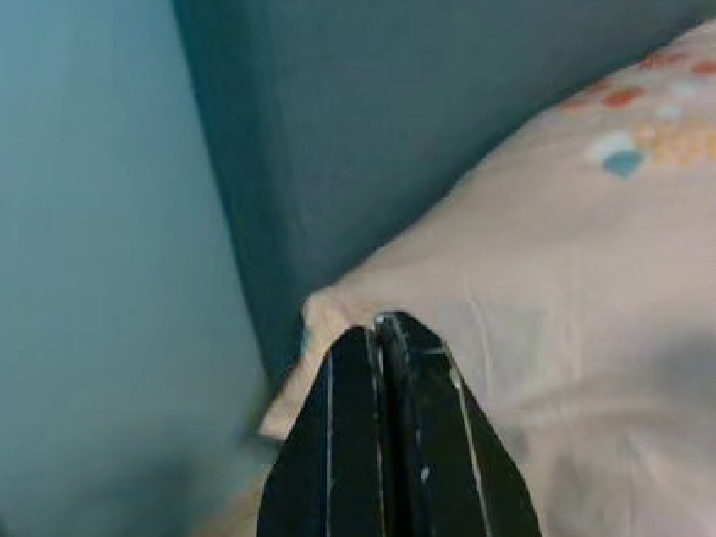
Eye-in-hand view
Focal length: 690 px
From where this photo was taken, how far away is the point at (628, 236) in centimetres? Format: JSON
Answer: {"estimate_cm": 42.7}
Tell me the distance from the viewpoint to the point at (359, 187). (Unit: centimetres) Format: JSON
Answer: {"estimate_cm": 48.2}
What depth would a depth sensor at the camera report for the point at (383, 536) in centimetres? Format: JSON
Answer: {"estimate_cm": 6.9}
